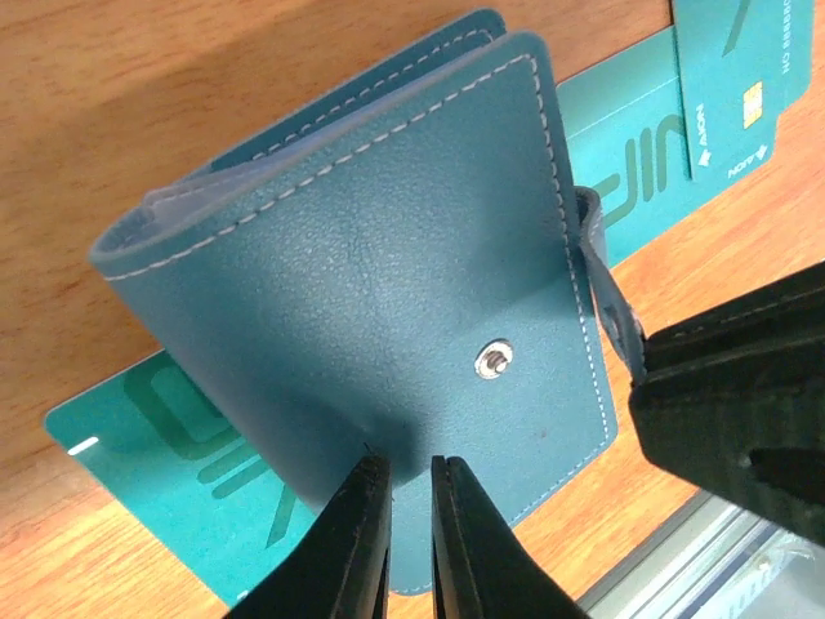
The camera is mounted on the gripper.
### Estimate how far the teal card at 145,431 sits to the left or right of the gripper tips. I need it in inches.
Left 1.9 inches

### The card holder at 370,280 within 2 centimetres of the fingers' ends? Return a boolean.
False

